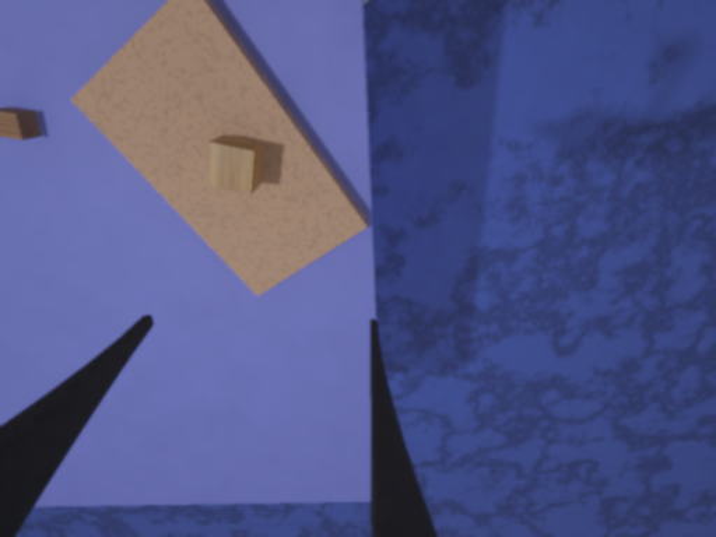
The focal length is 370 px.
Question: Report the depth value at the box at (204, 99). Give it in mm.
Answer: 340

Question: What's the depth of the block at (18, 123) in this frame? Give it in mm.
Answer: 352

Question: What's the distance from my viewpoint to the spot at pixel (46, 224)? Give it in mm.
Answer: 425

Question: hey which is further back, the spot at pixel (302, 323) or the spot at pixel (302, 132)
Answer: spot at pixel (302, 323)

